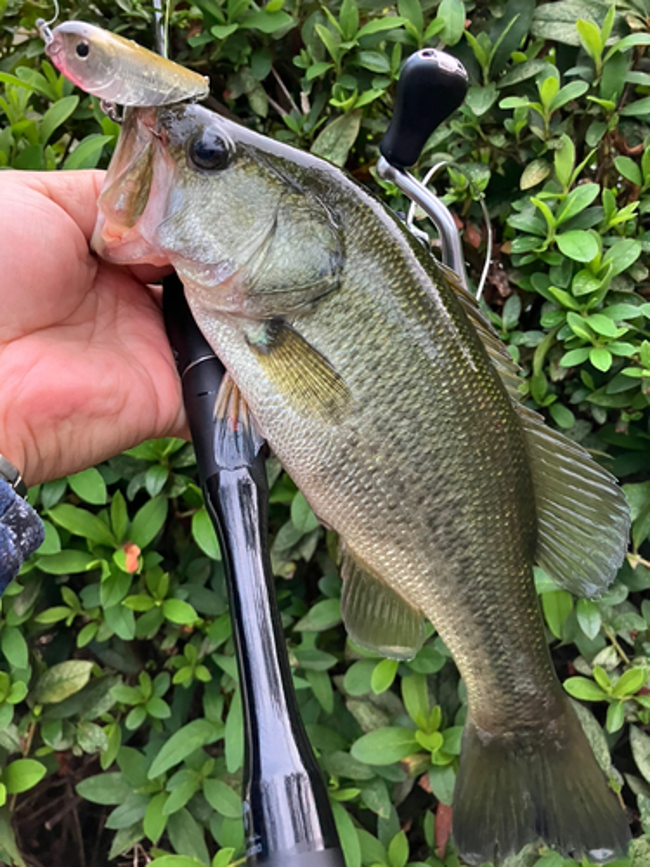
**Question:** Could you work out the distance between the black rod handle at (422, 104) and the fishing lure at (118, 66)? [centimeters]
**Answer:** 12.2 cm

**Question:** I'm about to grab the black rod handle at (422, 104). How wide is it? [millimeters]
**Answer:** 23 mm

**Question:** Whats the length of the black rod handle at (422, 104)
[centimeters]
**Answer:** 5.0 cm

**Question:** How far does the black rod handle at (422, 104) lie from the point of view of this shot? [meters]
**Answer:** 0.338 m

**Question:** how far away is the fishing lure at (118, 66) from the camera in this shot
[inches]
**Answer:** 11.5 in

